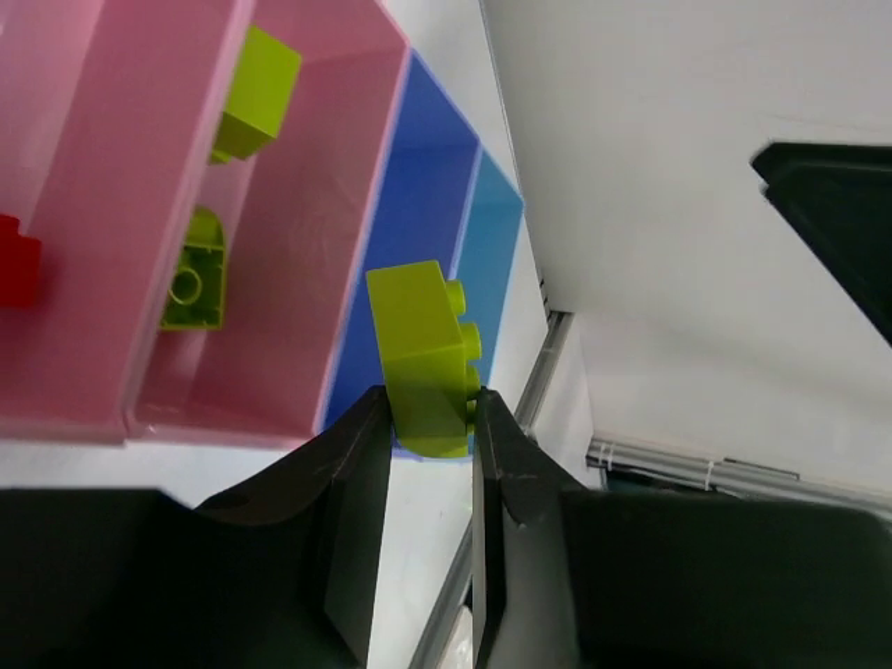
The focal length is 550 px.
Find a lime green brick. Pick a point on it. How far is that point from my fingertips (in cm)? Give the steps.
Where the fingertips would meet: pixel (423, 400), depth ≈ 14.9 cm
Lime green brick: pixel (423, 350), depth ≈ 12.6 cm
Forward = object depth - fingertip depth = 12.6 - 14.9 = -2.3 cm
Right of the fingertips ≈ 0.1 cm
Down from the fingertips ≈ -1.4 cm
Straight-line distance = √(forward² + right² + down²) = √((-2.3)² + 0.1² + (-1.4)²) = 2.7 cm
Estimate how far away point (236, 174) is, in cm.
23.4
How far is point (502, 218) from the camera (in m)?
0.353
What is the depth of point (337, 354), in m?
0.206
